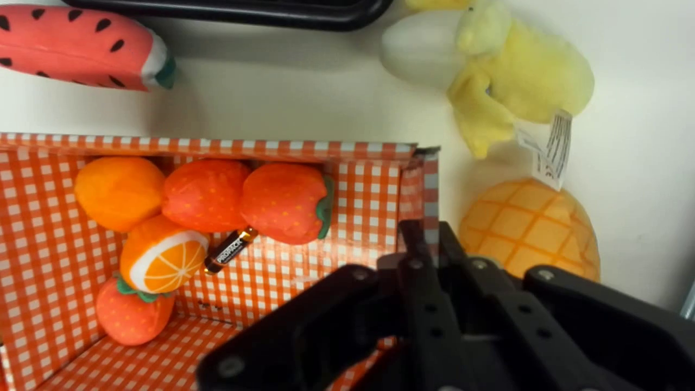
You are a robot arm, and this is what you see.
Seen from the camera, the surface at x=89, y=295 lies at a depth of 0.269 m.
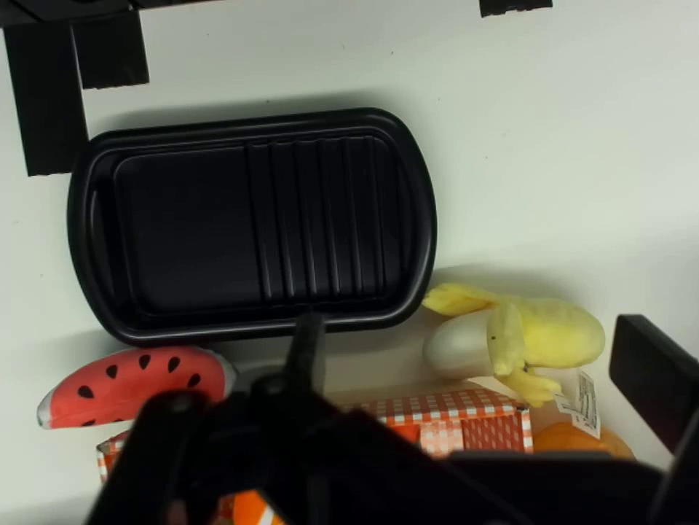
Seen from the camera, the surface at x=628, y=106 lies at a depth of 0.382 m.
